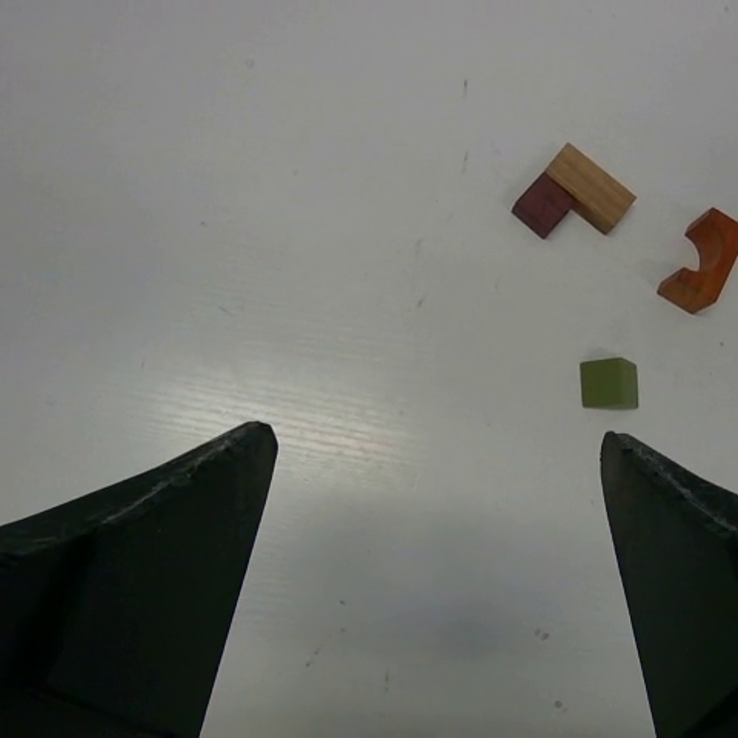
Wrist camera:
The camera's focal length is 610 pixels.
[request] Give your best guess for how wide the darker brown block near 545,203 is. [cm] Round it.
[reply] ~3 centimetres.
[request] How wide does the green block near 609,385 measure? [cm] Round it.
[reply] ~4 centimetres.
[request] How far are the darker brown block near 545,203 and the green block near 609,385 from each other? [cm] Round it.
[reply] ~12 centimetres.
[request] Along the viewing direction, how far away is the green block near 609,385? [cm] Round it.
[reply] ~38 centimetres.
